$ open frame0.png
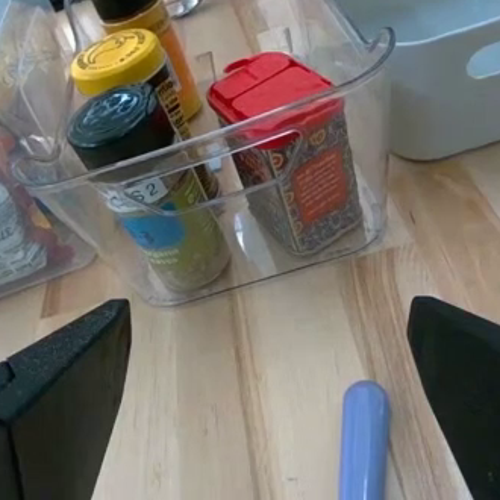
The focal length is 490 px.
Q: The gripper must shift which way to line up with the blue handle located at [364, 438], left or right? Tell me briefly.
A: For the blue handle located at [364, 438], it's right.
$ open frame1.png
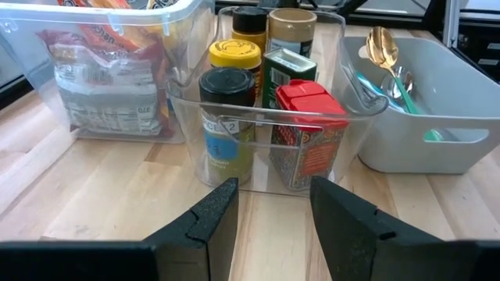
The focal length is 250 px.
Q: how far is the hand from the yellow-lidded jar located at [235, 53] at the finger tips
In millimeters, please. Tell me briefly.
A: Close to 159 mm.
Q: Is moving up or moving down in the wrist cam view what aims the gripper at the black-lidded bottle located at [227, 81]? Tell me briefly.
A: Go up to aim at the black-lidded bottle located at [227, 81].
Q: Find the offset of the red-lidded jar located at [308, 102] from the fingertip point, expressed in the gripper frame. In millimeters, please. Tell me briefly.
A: I'd say 37 mm to the right, 15 mm up and 115 mm forward.
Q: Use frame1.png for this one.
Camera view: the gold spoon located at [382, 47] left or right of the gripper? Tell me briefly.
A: Right for the gold spoon located at [382, 47].
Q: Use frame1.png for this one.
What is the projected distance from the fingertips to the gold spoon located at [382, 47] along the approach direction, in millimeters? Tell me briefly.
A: 263 mm more.
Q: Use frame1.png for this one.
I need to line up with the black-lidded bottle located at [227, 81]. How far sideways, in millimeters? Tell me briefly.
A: It comes to 29 mm to the left.
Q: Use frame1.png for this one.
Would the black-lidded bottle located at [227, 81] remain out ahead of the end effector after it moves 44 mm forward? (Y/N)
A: Y
